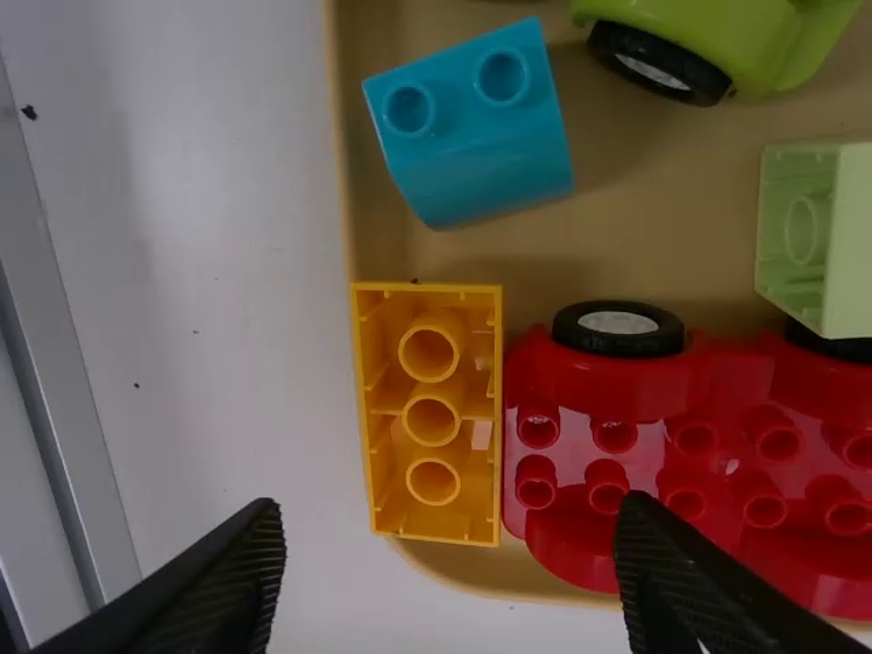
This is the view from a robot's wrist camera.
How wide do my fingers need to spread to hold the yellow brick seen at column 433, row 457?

Looks like 0.033 m.

